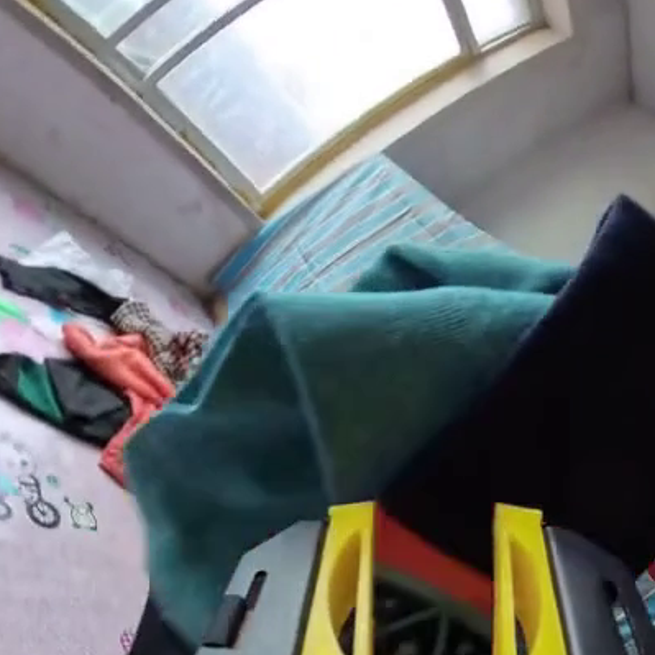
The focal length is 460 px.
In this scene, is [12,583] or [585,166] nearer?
[12,583]

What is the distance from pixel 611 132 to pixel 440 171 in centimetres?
107.9

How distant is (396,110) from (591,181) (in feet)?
3.43

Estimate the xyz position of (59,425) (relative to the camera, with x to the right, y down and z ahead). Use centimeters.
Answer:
(-50.9, 14.1, 80.6)

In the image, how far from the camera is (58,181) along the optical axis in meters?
1.67

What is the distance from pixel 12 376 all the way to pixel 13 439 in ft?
0.47

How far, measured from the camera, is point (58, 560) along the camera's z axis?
0.56 metres

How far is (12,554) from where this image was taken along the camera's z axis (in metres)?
0.51

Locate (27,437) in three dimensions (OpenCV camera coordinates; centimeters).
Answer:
(-52.6, 13.9, 71.8)

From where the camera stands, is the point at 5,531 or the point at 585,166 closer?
the point at 5,531

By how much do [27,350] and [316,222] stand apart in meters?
1.30

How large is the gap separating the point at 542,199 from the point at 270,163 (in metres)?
1.34

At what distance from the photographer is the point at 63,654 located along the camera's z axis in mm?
431

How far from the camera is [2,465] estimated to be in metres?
0.63

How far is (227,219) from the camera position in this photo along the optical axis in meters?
2.10

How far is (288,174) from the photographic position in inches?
90.71

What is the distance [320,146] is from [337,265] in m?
0.85

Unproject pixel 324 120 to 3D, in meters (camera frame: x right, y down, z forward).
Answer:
(-0.046, -1.014, 2.257)

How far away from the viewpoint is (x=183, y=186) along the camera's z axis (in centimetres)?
193.9

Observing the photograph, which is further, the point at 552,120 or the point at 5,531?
the point at 552,120

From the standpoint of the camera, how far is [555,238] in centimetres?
210.2
